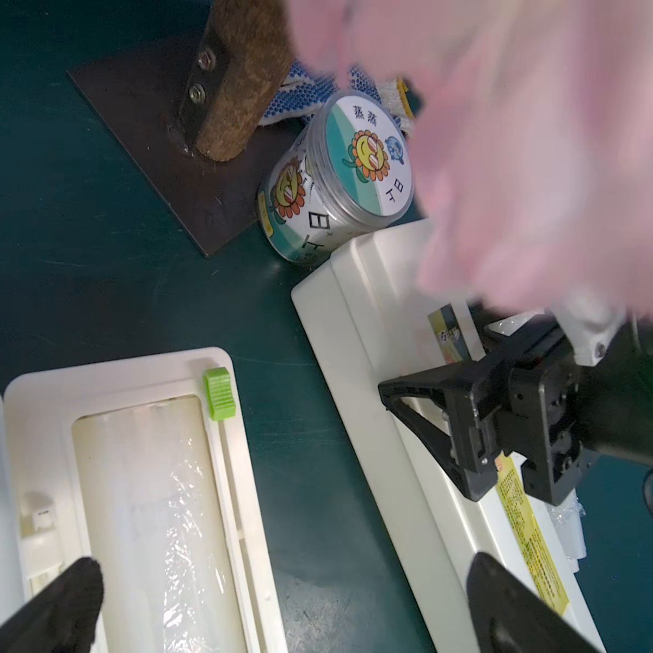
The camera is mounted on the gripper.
Say the depth of the green-and-white can near [338, 186].
A. 22 cm
B. 55 cm
C. 87 cm
D. 34 cm
Answer: A.
Edge to edge, how wide is the green-and-white can near [338, 186]?
A. 4 cm
B. 14 cm
C. 8 cm
D. 2 cm
Answer: C.
How far is the plastic wrap roll near [158, 509] from me, looking through this camera?
A. 29 cm
B. 16 cm
Answer: B.
Compute the depth of the tree trunk near [237, 78] in camera coordinates.
A. 10 cm
B. 21 cm
Answer: B.
